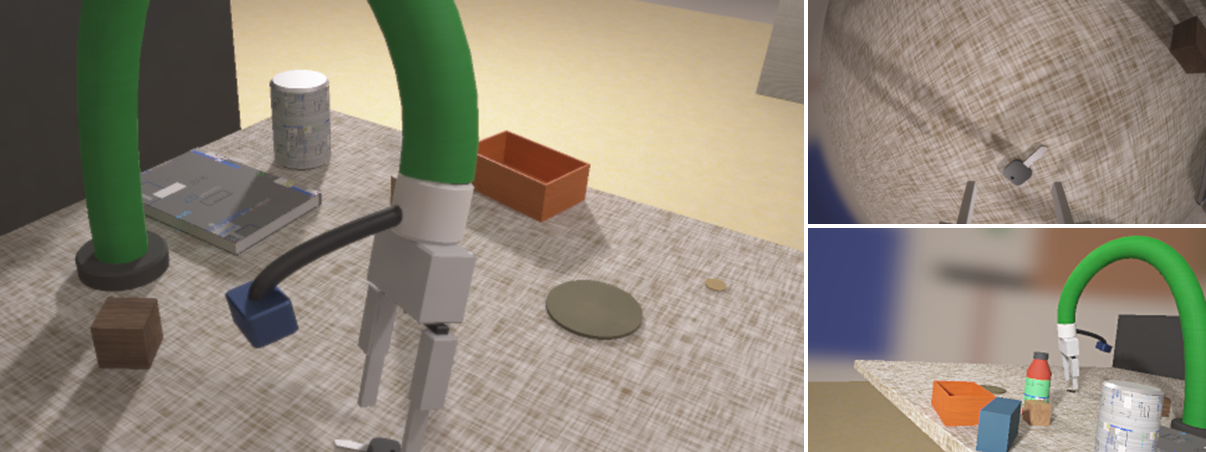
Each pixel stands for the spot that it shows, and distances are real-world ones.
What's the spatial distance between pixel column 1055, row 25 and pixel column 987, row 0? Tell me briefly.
Roughly 73 mm.
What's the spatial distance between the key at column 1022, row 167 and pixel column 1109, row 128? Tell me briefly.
Roughly 92 mm.
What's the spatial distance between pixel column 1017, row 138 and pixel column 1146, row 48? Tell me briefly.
Roughly 164 mm.
